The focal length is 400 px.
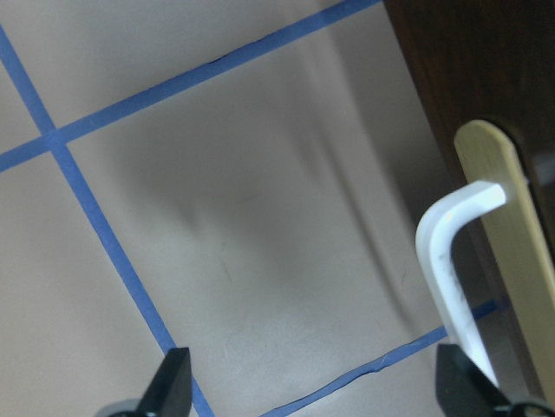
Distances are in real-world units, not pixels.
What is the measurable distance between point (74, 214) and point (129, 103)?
0.080 meters

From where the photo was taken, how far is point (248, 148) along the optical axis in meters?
0.269

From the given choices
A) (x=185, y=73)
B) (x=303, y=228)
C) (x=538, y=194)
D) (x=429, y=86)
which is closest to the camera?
(x=538, y=194)

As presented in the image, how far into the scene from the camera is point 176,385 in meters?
0.126

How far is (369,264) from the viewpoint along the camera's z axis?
292 mm

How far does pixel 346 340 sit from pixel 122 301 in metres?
0.162

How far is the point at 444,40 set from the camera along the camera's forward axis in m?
0.140

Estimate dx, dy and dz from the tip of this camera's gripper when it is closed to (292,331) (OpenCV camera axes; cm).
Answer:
(-0.3, 3.0, 13.1)

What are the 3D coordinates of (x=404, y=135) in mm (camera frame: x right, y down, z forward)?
(87, -53, 282)

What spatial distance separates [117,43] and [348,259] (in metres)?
0.208

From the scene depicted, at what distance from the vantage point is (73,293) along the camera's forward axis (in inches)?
10.50

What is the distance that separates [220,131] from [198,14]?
0.074 metres

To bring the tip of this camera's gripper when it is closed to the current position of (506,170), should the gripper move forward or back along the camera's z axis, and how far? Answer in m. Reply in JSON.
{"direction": "back", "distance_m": 0.033}

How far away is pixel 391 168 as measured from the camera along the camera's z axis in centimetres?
28.4

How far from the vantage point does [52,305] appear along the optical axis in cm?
26.6

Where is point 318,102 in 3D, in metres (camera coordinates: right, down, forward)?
(0.026, -0.073, 0.271)

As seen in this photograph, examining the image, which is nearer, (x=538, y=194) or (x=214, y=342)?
(x=538, y=194)

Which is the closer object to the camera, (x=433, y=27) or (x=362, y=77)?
(x=433, y=27)

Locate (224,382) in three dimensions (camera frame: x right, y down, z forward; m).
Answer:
(-0.040, 0.124, 0.290)

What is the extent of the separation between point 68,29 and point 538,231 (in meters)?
0.268

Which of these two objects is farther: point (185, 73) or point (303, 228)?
point (303, 228)

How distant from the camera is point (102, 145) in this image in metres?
0.257

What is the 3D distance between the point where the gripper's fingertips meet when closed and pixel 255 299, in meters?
0.128

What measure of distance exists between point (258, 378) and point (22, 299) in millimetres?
169

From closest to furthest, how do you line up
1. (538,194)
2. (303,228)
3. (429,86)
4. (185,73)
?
(538,194) → (429,86) → (185,73) → (303,228)

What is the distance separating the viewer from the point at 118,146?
0.258 m

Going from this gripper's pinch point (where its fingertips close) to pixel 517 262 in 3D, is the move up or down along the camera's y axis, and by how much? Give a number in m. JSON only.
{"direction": "up", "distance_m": 0.038}
